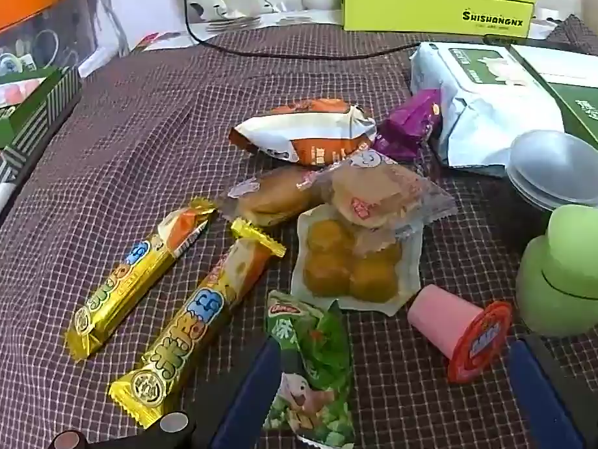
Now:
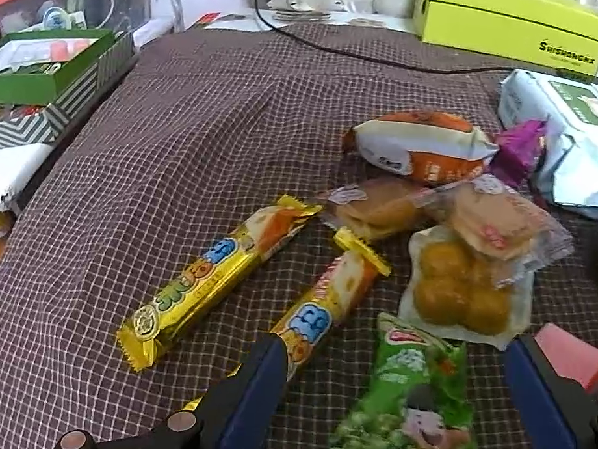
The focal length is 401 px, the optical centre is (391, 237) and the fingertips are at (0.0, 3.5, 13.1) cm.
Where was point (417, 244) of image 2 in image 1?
[304, 224]
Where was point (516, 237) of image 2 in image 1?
[385, 205]
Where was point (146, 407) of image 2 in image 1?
[88, 392]
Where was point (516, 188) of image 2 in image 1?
[405, 158]
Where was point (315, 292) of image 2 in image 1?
[209, 278]
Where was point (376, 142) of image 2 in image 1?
[260, 137]
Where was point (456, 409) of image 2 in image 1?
[332, 374]
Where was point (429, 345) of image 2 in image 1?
[305, 315]
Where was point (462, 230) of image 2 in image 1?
[339, 206]
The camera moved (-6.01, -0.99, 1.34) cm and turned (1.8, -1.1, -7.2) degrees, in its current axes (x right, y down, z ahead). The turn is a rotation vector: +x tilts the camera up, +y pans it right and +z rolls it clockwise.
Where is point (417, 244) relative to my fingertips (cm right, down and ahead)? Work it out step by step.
In image 1: (304, 224)
Lens distortion: small
Without the rotation = (304, 224) rotated by (-1.8, 1.1, 7.2) degrees = (314, 226)
Shift in x = 314 − 417 = -103 px
Pixels from centre = 314 − 391 = -77 px
Depth = (focal length × move right − pixels from centre × move ahead) / shift = (401 × (-6.01) − (-77) × 1.34) / (-103) = (-2410.01 − (-103.18)) / (-103) = -2306.83 / (-103) = 22.4 cm
Right of the camera = (x − centre x) × depth / focal length = (417 − 391) × 22.4 / 401 = 1.5 cm
Down from the camera = (y − centre y) × depth / focal length = (244 − 237) × 22.4 / 401 = 0.4 cm
From the fingertips = (right, down, depth) − fingertips = (1.5, 0.4, 22.4) − (0.0, 3.5, 13.1) = (1.5, -3.1, 9.3) cm
Would closing now pinch that exact spot? no
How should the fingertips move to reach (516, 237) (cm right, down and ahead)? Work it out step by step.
In image 1: (385, 205)
Lens distortion: small
Without the rotation = (385, 205) rotated by (-1.8, 1.1, 7.2) degrees = (396, 218)
Shift in x = 396 − 516 = -120 px
Pixels from centre = 396 − 391 = 5 px
Depth = (focal length × move right − pixels from centre × move ahead) / shift = (401 × (-6.01) − 5 × 1.34) / (-120) = (-2410.01 − 6.7) / (-120) = -2416.71 / (-120) = 20.1 cm
Right of the camera ≈ 6.5 cm
Down from the camera ≈ 0.0 cm
From the fingertips = (right, down, depth) − fingertips = (6.5, 0.0, 20.1) − (0.0, 3.5, 13.1) = (6.5, -3.5, 7.0) cm
Would closing now pinch that exact spot? no
